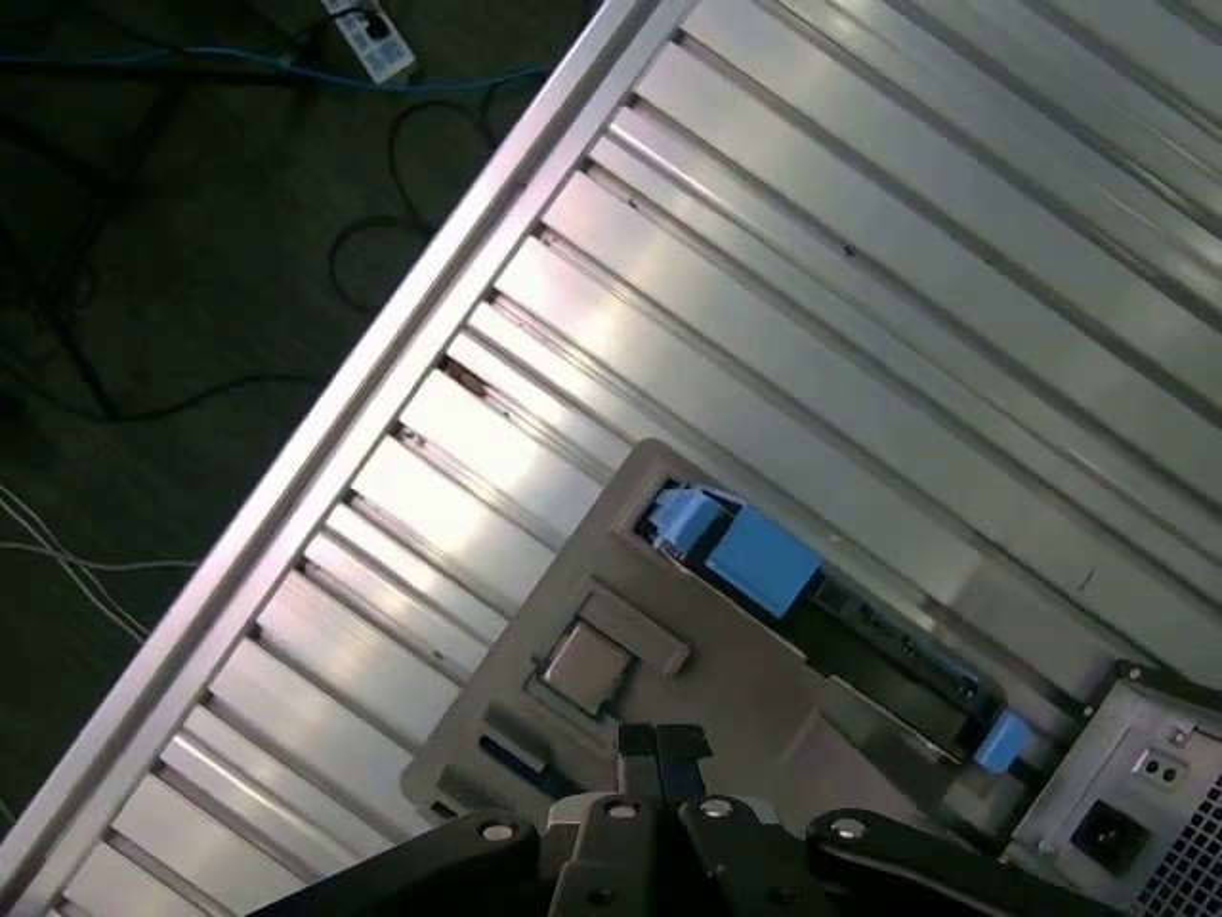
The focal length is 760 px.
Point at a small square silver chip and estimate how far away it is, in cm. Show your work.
Pixel: (587, 660)
Edges: (556, 646), (615, 688)
Apparent size = sqrt((615 - 556)^2 + (688 - 646)^2) = 72 px
Actual size ≈ 3.4 cm
Depth = focal length * actual size / apparent size = 760 * 3.4 / 72 = 35.9 cm
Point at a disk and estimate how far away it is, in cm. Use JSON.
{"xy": [762, 558], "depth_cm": 20.9}
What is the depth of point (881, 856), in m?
0.105
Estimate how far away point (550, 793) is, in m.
0.339
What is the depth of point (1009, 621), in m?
0.368
